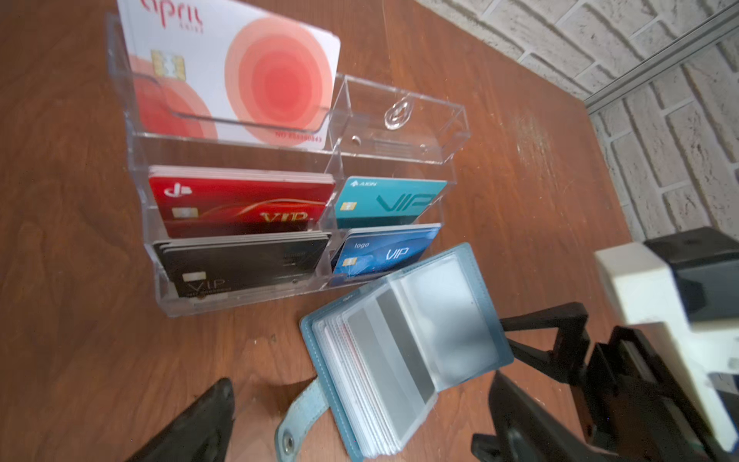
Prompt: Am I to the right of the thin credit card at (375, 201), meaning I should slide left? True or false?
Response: false

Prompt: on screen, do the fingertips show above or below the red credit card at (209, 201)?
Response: below

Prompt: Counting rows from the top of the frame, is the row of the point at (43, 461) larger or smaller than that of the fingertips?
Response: larger

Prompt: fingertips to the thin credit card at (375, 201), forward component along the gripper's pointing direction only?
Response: about 12.0 centimeters

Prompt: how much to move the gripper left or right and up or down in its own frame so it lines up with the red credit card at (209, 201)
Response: left 7.7 centimeters and up 4.5 centimeters

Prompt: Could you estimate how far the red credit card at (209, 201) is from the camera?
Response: about 13.3 centimeters

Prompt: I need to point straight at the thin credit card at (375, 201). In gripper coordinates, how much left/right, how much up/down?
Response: right 1.2 centimeters and up 2.7 centimeters

